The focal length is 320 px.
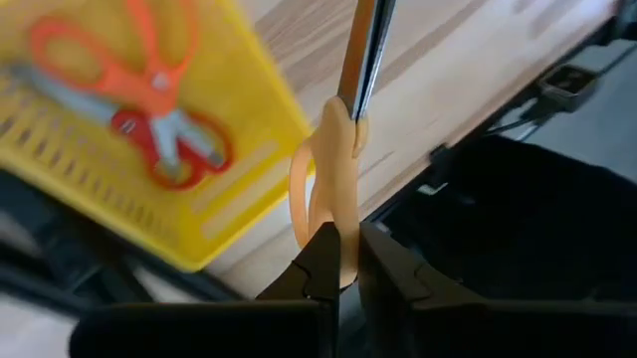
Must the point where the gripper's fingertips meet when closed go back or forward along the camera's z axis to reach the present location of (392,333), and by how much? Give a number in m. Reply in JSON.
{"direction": "back", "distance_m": 0.044}

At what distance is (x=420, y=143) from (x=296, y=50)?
0.18 metres

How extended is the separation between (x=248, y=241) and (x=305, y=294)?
24.5 cm

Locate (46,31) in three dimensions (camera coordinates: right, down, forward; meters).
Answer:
(-0.137, -0.075, 0.159)

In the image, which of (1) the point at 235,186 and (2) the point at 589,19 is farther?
(2) the point at 589,19

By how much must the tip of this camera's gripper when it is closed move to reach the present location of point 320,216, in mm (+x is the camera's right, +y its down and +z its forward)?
(-10, -7, 7)

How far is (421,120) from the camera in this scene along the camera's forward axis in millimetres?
324

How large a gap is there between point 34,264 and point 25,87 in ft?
0.36

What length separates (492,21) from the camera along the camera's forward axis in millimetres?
302

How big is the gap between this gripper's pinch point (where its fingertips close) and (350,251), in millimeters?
15

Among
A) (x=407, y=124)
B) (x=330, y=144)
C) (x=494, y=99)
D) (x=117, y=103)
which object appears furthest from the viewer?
(x=494, y=99)

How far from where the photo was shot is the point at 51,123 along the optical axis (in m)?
0.17

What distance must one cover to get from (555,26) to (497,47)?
0.303ft

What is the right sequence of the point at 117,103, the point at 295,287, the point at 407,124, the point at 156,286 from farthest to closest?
1. the point at 407,124
2. the point at 156,286
3. the point at 117,103
4. the point at 295,287

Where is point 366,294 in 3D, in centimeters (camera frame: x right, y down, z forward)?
(1.2, 2.9, 8.4)

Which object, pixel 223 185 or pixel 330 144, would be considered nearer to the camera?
pixel 330 144

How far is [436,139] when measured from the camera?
350 millimetres

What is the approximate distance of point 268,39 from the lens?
21.4 centimetres

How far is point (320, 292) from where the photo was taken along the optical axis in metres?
0.06

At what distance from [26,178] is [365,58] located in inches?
6.85

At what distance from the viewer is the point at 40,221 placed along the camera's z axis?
164 mm

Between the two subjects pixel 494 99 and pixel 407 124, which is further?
pixel 494 99

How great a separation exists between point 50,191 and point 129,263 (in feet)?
0.18

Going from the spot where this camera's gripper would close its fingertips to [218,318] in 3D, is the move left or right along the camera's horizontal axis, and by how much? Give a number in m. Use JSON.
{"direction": "left", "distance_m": 0.021}

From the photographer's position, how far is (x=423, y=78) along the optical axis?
297 millimetres

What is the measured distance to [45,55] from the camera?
0.16 m

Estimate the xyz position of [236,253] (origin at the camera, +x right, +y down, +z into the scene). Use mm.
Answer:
(-77, 65, 296)
